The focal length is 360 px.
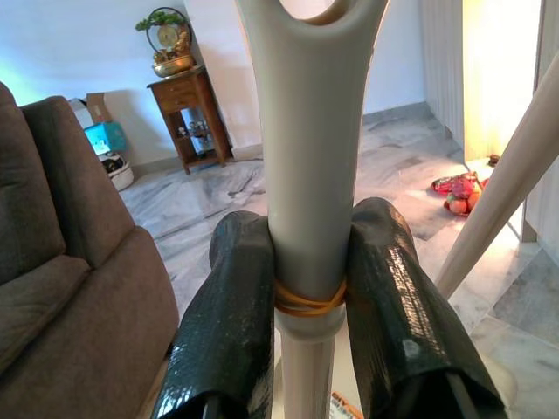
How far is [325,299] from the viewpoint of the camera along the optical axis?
0.299 feet

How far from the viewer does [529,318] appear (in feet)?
2.960

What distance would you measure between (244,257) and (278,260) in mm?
15

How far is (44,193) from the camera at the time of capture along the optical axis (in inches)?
29.15

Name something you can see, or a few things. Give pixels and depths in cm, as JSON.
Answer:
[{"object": "broom handle", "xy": [310, 202], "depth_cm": 7.5}]

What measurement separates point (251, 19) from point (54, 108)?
2.930ft

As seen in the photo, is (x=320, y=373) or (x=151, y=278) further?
(x=151, y=278)

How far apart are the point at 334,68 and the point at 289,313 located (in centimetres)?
6.0

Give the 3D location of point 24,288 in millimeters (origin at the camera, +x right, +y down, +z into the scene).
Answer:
(-512, 159, 704)

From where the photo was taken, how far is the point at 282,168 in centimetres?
7.4

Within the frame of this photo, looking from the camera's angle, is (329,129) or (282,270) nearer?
(329,129)

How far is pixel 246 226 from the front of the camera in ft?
0.288

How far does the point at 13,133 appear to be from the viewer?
70.7 centimetres

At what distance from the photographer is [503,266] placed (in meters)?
1.076

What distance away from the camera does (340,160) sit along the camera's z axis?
0.072 meters

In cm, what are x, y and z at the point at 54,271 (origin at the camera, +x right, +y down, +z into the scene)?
(-47.0, 12.9, 73.1)

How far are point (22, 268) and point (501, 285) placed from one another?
1.208m
